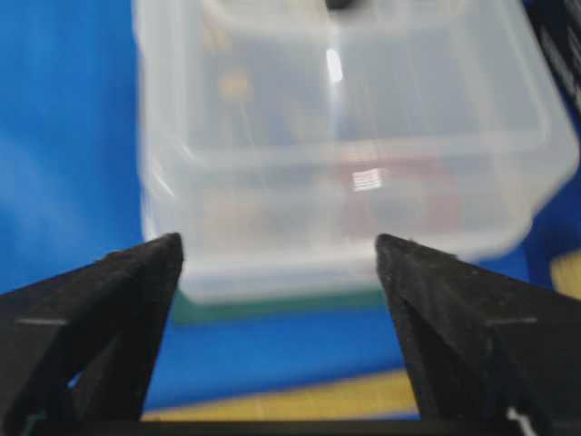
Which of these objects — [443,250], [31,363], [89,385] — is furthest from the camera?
[443,250]

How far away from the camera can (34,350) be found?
0.267 ft

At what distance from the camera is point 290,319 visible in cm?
34.6

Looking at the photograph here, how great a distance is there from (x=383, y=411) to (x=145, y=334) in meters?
0.22

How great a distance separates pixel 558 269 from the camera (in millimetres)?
320

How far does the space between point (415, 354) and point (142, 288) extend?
6.0 centimetres

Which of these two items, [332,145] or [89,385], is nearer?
[89,385]

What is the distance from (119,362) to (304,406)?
0.22 m

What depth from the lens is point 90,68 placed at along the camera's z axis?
0.42m

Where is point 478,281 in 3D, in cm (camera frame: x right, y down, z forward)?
(3.5, 1.0, 10.9)

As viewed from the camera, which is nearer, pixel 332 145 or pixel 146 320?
pixel 146 320

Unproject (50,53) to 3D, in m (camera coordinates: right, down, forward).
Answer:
(-0.173, -0.127, 0.431)

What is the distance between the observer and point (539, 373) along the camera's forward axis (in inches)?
3.07

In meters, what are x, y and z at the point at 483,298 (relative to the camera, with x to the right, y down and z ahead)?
(0.033, 0.012, 0.100)

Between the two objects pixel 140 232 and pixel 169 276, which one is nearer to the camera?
pixel 169 276

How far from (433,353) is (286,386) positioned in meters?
0.22

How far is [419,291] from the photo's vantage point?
0.400 ft

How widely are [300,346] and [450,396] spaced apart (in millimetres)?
226

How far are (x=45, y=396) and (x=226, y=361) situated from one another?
0.843 feet

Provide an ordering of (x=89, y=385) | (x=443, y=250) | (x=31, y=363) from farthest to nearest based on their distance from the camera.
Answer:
1. (x=443, y=250)
2. (x=89, y=385)
3. (x=31, y=363)

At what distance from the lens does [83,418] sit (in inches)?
4.46

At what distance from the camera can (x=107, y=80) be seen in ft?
1.38

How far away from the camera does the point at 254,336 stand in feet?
1.12
